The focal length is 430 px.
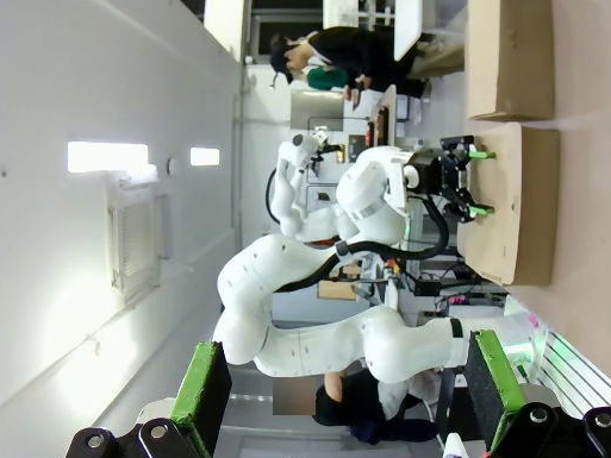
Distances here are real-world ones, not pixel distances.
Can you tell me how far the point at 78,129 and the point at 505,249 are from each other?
226.6 cm

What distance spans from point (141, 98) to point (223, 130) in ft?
7.60

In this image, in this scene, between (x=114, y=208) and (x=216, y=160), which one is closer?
(x=114, y=208)

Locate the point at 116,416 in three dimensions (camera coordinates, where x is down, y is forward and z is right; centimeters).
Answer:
(125.9, 256.4, -128.8)

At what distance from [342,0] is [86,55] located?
3.55 m

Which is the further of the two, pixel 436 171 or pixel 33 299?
pixel 33 299

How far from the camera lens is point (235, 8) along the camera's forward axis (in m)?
5.23

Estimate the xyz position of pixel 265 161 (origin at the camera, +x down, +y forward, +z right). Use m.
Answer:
(-0.918, 5.837, -0.550)

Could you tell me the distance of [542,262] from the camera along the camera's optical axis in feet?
2.01

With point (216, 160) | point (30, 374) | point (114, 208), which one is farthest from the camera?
point (216, 160)

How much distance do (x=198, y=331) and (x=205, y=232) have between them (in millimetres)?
1070

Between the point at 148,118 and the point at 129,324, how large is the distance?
4.985 feet

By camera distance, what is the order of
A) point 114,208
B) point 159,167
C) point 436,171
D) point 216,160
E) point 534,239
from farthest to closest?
point 216,160 → point 159,167 → point 114,208 → point 436,171 → point 534,239

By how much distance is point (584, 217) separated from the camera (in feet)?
1.67

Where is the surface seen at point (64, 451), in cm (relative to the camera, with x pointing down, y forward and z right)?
(121.4, 192.5, -133.8)

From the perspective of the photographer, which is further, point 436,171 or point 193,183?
point 193,183

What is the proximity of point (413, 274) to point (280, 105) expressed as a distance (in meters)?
3.98

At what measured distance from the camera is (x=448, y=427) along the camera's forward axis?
7.153 ft

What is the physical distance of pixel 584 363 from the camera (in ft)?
2.18

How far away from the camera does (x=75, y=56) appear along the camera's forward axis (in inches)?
79.56

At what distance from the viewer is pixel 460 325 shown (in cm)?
90.7

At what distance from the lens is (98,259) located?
8.083 feet

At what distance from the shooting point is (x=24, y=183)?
1.73m
